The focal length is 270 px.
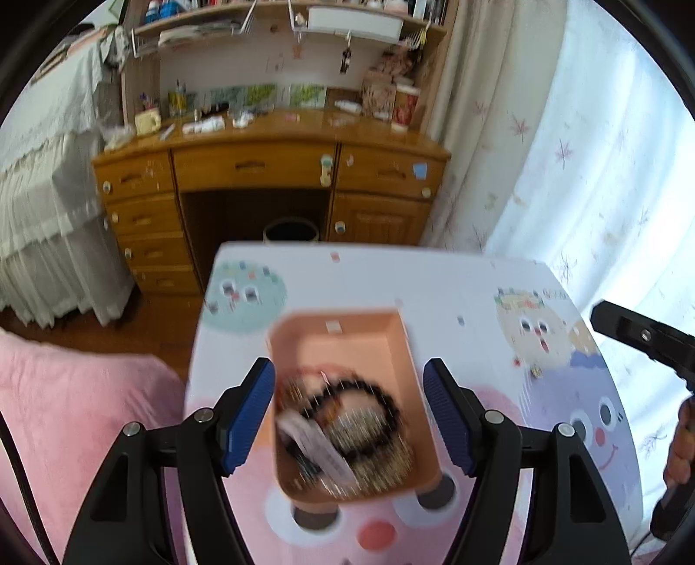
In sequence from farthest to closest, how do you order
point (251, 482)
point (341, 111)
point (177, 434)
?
1. point (341, 111)
2. point (251, 482)
3. point (177, 434)

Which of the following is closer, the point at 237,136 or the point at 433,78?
the point at 237,136

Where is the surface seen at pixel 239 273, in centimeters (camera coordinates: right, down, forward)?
(-14.5, -2.9, 34.1)

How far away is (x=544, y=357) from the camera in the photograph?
31.6 cm

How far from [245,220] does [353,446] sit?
1227 mm

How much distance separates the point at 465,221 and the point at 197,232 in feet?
3.01

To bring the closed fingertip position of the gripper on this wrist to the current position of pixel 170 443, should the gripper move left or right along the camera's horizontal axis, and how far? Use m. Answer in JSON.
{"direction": "left", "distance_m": 0.056}

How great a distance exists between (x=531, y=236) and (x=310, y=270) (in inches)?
20.29

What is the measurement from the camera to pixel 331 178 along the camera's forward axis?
73.1cm

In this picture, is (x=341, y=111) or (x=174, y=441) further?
(x=341, y=111)

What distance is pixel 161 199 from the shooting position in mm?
670

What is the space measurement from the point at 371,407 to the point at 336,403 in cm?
3.4

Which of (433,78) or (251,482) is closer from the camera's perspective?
(251,482)

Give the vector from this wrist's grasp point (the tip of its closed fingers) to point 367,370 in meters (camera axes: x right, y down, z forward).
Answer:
(0.022, 0.044, 0.143)

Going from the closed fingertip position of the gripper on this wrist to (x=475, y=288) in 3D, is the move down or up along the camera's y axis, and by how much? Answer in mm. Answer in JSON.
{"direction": "up", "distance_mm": 44}

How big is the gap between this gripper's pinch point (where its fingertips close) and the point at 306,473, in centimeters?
13.0

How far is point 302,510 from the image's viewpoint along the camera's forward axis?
0.17 metres

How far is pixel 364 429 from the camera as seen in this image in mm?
219

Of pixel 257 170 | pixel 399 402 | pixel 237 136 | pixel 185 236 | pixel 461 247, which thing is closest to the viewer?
pixel 399 402

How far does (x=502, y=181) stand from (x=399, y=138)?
355 mm

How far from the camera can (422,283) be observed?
0.38 m

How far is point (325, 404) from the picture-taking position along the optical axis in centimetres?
23.1

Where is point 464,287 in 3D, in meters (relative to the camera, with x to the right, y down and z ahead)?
(0.183, -0.011, 0.387)

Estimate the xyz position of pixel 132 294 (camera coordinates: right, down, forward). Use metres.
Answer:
(-1.049, -0.004, 1.004)

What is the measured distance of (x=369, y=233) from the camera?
89.8 centimetres

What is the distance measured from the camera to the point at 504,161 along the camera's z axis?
507 mm

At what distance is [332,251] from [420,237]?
64.4 centimetres
